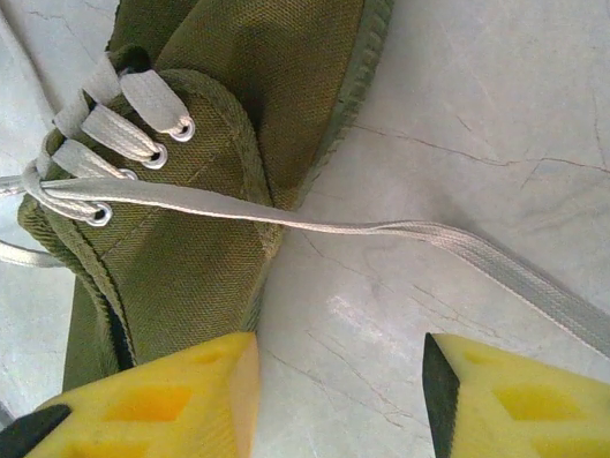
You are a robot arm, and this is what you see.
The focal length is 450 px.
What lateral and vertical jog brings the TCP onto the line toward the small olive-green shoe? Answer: The move is 2.3cm left and 6.1cm up.
